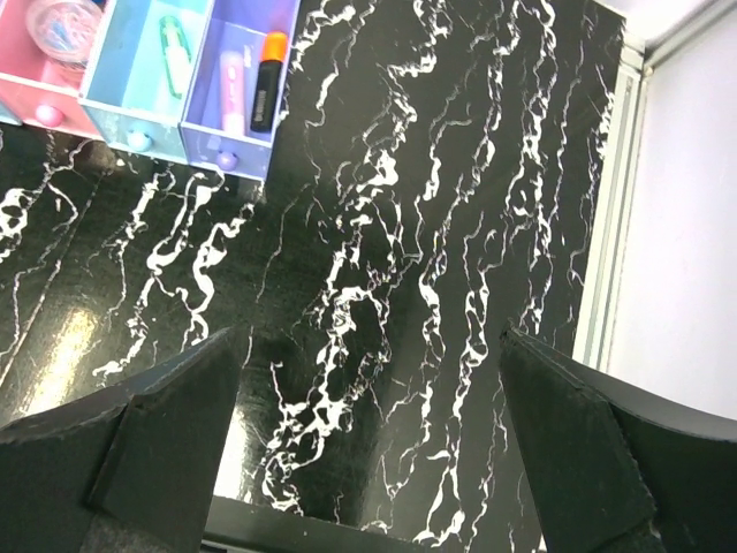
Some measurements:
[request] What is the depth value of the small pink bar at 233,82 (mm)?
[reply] 439 millimetres
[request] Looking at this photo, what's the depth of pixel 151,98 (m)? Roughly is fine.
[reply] 0.43 metres
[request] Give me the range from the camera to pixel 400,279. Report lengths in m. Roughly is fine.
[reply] 0.47 metres
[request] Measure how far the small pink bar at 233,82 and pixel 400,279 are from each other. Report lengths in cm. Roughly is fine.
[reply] 26 centimetres
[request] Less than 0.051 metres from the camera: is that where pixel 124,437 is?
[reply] No
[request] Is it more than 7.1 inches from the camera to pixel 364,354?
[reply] Yes
